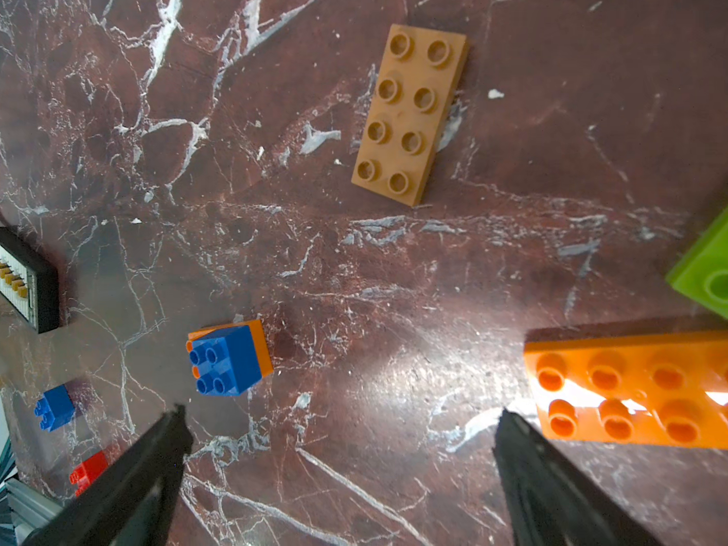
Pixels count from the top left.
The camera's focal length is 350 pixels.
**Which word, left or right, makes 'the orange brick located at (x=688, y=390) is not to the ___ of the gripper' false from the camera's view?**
Right.

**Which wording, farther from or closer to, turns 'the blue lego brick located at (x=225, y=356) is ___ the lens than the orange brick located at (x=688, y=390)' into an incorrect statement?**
Closer to.

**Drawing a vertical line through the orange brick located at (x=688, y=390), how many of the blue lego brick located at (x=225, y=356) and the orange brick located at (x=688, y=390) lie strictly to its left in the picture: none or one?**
One.

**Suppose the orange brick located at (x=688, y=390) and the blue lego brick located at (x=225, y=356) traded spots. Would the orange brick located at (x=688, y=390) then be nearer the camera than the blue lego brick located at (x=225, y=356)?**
No.

